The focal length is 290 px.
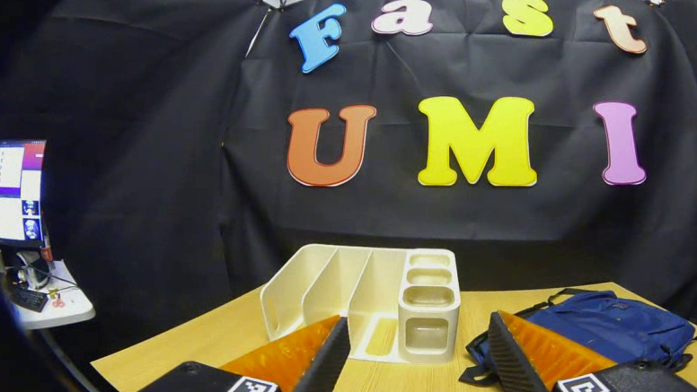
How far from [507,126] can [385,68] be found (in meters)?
0.437

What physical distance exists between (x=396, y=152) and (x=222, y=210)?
0.655 m

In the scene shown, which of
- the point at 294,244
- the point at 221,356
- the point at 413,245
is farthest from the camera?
the point at 294,244

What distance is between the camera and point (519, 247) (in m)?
0.654

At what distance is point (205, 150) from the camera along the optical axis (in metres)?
0.918

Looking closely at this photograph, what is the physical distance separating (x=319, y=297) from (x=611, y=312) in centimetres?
56.4

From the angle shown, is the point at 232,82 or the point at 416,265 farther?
the point at 232,82

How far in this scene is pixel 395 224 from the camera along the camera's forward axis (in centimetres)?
78.8

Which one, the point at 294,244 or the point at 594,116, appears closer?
the point at 594,116

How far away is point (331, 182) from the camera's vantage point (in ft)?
2.824

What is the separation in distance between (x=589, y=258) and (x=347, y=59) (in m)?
1.065

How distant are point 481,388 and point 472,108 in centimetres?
77.4

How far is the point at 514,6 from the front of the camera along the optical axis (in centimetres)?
64.9

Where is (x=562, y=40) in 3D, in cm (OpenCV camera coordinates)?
(64.3, -59.7, 59.1)

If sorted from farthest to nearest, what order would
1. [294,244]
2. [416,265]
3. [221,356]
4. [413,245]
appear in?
[294,244], [413,245], [416,265], [221,356]

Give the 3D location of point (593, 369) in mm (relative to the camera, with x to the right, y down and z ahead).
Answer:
(81, 73, 54)

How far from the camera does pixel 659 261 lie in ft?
1.399

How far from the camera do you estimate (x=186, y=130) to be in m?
0.853

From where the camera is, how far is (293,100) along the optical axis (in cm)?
92.8

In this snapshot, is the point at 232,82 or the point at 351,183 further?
the point at 232,82

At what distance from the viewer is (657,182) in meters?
0.442

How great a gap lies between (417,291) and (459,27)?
917 millimetres

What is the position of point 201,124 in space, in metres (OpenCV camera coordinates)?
(-0.547, -0.282, 0.899)
